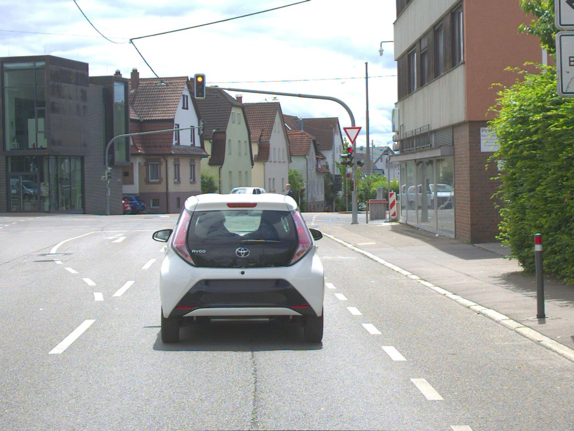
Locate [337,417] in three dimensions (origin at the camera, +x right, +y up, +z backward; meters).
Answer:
(0.34, -1.35, -8.28)

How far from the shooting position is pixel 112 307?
1575 cm

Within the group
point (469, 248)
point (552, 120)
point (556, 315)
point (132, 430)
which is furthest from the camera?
point (469, 248)

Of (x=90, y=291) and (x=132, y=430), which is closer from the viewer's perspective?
(x=132, y=430)

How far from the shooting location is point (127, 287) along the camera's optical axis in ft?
62.0

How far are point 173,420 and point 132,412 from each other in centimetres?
47

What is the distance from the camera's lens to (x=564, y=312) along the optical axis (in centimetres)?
1416

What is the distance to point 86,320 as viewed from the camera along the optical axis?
14272 mm

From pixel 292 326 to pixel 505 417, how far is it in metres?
3.88

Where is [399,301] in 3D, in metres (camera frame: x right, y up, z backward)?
(1.55, -1.17, -16.83)

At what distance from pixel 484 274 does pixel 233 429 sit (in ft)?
44.4

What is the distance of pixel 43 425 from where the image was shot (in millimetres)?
7944

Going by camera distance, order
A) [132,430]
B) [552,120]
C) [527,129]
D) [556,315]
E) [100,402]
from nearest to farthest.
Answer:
[132,430]
[100,402]
[556,315]
[552,120]
[527,129]

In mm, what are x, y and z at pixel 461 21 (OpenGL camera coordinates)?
(4622, 5116, -32585)

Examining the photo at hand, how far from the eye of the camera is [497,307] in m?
15.4

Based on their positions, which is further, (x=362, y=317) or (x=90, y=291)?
(x=90, y=291)

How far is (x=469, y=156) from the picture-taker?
3195 centimetres

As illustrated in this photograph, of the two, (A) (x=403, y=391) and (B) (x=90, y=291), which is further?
(B) (x=90, y=291)

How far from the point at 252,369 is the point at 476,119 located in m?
20.5

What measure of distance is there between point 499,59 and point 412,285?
1200 centimetres

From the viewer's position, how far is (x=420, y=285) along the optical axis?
19.4m

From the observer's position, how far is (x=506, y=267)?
22491mm

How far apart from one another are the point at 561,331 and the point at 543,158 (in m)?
6.37
